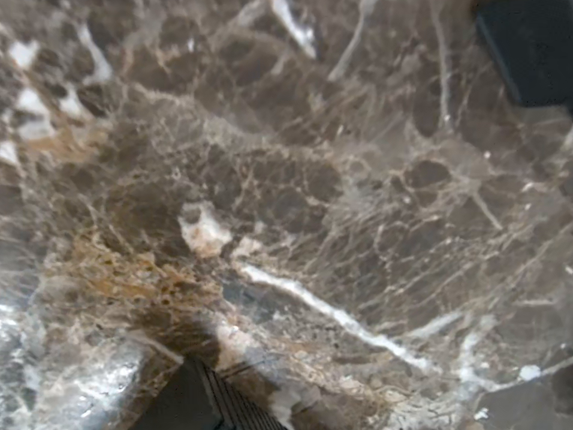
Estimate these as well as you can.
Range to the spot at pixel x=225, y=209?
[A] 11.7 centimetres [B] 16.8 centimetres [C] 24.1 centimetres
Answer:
[A] 11.7 centimetres
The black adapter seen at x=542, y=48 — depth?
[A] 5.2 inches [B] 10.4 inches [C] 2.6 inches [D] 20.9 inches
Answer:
[A] 5.2 inches
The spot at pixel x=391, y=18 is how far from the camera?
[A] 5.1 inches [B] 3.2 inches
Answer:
[A] 5.1 inches
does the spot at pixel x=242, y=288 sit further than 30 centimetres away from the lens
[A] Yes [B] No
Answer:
[B] No
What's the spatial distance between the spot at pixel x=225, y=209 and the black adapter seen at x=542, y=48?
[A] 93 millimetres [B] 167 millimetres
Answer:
[A] 93 millimetres
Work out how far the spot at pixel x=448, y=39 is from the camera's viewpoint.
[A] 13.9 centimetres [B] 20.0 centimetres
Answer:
[A] 13.9 centimetres
